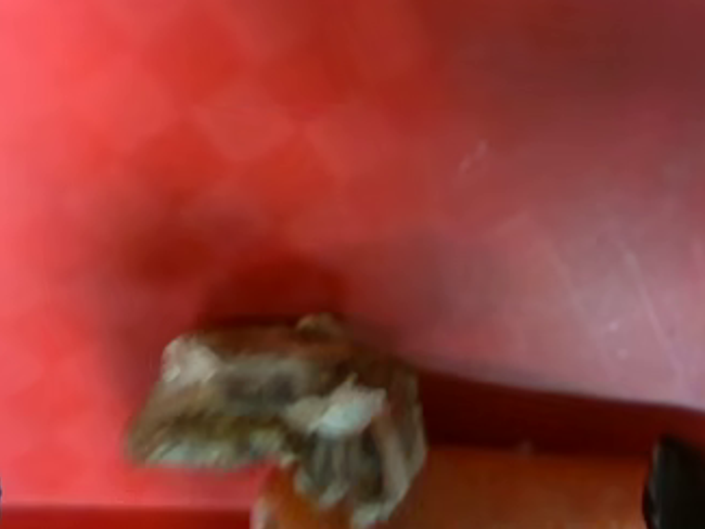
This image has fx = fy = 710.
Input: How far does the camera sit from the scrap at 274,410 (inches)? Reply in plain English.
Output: About 4.7 in.
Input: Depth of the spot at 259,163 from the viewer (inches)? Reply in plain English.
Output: Around 4.5 in.
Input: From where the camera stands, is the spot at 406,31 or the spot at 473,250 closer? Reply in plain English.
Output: Going with the spot at 406,31.
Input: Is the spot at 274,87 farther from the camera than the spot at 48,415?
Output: Nope
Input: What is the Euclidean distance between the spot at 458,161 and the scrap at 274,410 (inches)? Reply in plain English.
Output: 2.1 in
